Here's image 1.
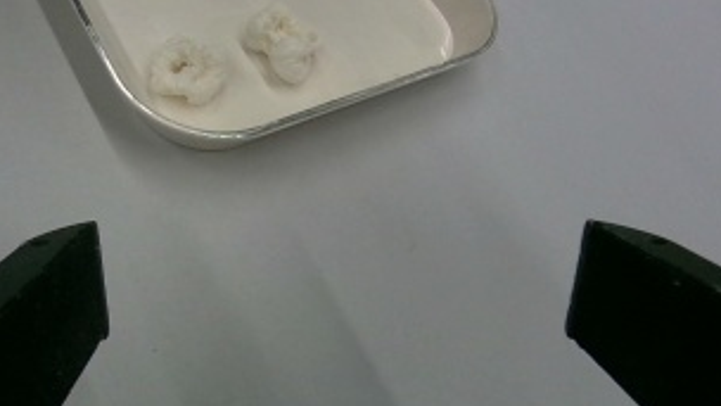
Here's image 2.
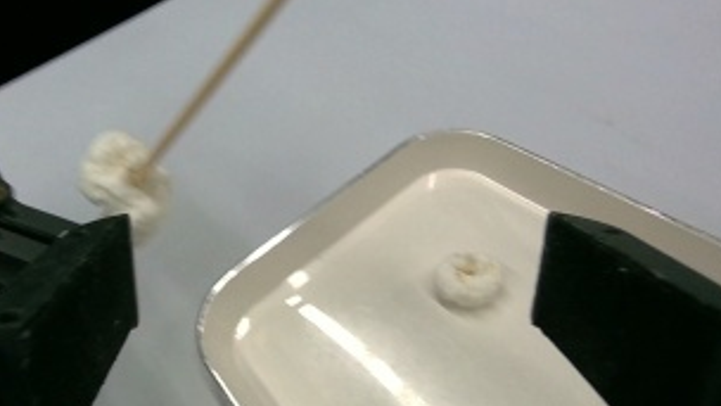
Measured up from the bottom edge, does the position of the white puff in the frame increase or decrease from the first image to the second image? Decrease.
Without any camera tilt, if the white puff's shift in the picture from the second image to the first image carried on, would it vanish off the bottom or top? Top.
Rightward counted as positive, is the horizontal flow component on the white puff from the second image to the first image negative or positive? Negative.
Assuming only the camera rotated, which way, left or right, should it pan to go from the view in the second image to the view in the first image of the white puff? Right.
